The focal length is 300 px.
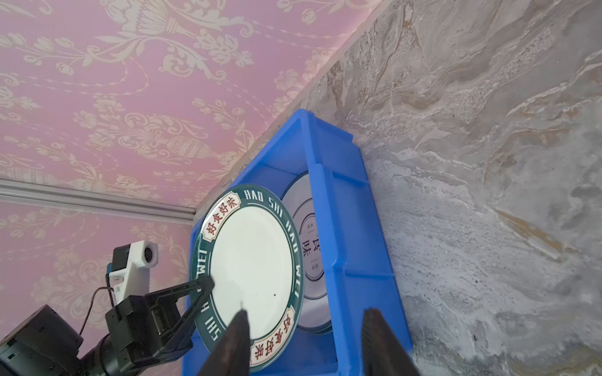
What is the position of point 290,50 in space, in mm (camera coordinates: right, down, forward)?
(-17, -212, 467)

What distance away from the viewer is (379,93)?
0.36 meters

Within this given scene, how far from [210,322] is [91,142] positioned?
481 millimetres

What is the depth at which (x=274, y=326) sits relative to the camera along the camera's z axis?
0.31 meters

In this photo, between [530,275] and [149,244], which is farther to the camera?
[149,244]

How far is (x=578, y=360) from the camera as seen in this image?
0.19 meters

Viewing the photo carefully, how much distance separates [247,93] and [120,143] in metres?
0.31

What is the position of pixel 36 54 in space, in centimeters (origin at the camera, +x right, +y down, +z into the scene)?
(-39.5, -18.8, 43.0)

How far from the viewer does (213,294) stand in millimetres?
383

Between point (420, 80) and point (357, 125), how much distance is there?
0.317 feet

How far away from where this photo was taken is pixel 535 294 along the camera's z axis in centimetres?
21.1

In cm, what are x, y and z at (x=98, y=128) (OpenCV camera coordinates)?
(-40.4, -11.4, 58.8)

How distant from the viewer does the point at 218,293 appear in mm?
380

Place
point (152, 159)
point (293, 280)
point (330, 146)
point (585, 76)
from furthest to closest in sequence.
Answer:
point (152, 159) > point (330, 146) > point (293, 280) > point (585, 76)

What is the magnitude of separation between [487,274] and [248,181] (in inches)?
11.64

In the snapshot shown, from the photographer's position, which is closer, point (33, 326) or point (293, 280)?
point (293, 280)

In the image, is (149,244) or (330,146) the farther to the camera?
(149,244)

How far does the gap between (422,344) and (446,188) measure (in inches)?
5.17

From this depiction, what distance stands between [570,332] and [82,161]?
2.758ft

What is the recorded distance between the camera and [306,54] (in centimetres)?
47.9

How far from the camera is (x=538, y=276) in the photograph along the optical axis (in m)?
0.21

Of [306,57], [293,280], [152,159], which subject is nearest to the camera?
[293,280]

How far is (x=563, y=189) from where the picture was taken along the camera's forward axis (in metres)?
0.20
